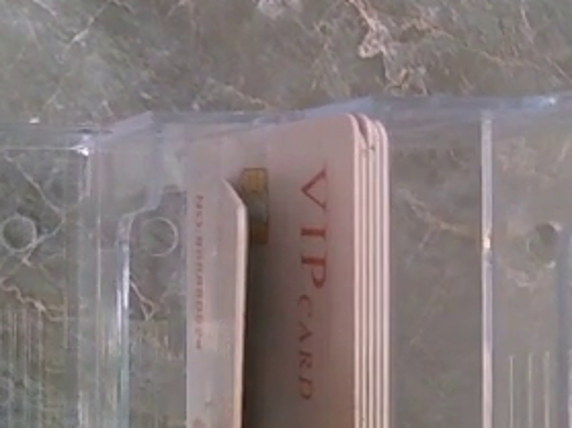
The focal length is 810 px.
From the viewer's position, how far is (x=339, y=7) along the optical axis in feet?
0.595

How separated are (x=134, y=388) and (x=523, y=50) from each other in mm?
120

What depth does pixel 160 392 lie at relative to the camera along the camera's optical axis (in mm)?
166

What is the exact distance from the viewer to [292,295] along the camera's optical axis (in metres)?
0.109

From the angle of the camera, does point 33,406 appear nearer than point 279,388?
No

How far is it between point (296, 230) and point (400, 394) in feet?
0.289

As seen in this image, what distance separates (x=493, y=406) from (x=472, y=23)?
90mm

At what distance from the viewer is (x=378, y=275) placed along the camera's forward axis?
9.9 centimetres

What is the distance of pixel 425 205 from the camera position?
0.188 metres

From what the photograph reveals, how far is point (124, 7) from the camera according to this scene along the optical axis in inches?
6.53

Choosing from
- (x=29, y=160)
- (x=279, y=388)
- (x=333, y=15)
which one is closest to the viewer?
(x=279, y=388)

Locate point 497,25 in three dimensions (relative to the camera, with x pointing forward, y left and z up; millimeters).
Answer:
(194, -50, 45)

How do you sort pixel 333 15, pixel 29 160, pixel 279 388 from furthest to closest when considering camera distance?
pixel 333 15, pixel 29 160, pixel 279 388

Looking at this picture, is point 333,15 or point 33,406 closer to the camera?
point 33,406

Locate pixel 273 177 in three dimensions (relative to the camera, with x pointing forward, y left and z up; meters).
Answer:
(0.114, 0.002, 0.005)

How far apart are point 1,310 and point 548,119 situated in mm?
133

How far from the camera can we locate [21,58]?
159mm

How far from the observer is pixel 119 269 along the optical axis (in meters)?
0.165

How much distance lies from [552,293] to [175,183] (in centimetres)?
9.5

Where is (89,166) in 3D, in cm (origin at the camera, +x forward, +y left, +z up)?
(16.3, 4.1, 1.0)

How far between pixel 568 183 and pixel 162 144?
0.100 meters

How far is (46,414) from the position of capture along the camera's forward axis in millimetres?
161

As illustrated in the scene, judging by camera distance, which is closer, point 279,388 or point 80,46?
point 279,388
